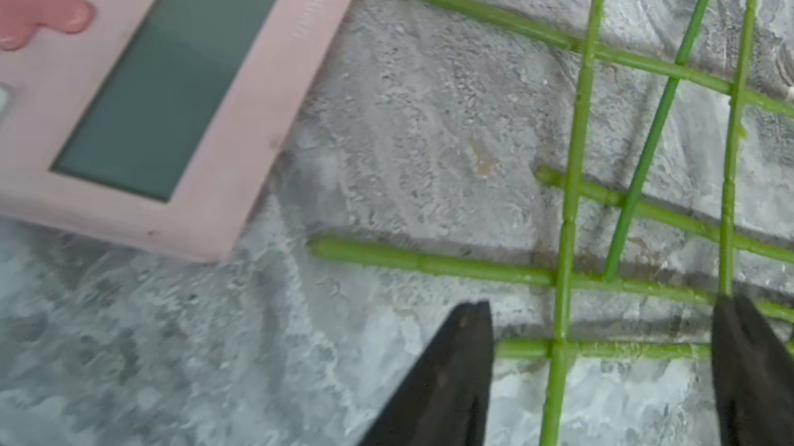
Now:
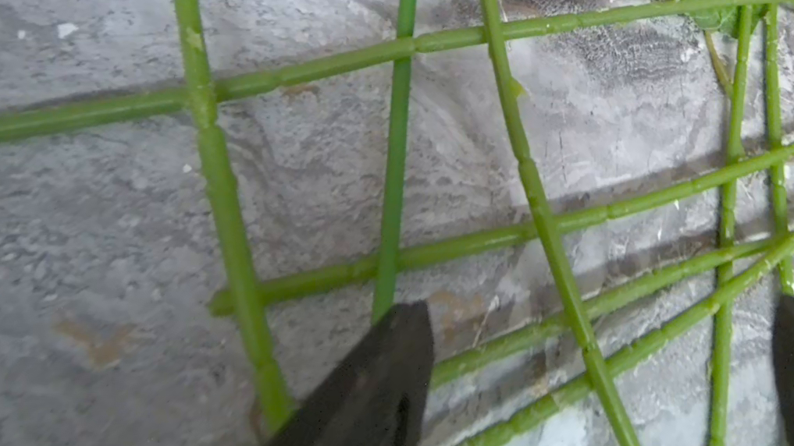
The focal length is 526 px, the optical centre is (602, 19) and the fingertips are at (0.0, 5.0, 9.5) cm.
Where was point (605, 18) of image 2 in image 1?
[783, 111]
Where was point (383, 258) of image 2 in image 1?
[629, 200]
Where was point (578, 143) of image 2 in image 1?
[739, 188]
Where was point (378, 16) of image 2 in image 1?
[658, 39]
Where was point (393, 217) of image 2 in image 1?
[640, 177]
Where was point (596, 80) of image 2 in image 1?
[761, 151]
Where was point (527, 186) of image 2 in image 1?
[724, 206]
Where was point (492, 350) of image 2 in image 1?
[657, 294]
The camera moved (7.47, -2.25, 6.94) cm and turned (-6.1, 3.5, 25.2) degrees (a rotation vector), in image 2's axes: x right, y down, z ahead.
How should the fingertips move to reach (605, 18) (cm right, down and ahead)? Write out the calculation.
Match in image 1: (783, 111)
Lens distortion: small
With the camera's turn undone = (783, 111) rotated by (6.1, -3.5, -25.2) degrees = (757, -22)
Disparity in x = 757 - 605 = 152 px
Pixels from centre = 757 - 602 = 155 px
Depth = (focal length * move right - pixels from centre * move ahead) / disparity = (526 * 7.47 - 155 * 6.94) / 152 = (3929.22 - 1075.7) / 152 = 2853.52 / 152 = 18.8 cm
Right of the camera = (x - centre x) * depth / focal length = (605 - 602) * 18.8 / 526 = 0.1 cm
Down from the camera = (y - centre y) * depth / focal length = (18 - 19) * 18.8 / 526 = 0.0 cm
Offset = (right, down, depth) - fingertips = (0.1, 0.0, 18.8) - (0.0, 5.0, 9.5) = (0.1, -5.0, 9.3) cm
Between the fingers? no
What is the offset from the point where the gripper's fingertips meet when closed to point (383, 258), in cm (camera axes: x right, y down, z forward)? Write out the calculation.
Match in image 1: (629, 200)
Lens distortion: small
With the camera's turn undone = (629, 200) rotated by (6.1, -3.5, -25.2) degrees = (658, 120)
Disparity in x = 658 - 383 = 275 px
Pixels from centre = 658 - 602 = 56 px
Depth = (focal length * move right - pixels from centre * move ahead) / disparity = (526 * 7.47 - 56 * 6.94) / 275 = (3929.22 - 388.64) / 275 = 3540.58 / 275 = 12.9 cm
Right of the camera ≈ -5.4 cm
Down from the camera ≈ 5.5 cm
Offset = (right, down, depth) - fingertips = (-5.4, 5.5, 12.9) - (0.0, 5.0, 9.5) = (-5.4, 0.5, 3.4) cm
Between the fingers? no
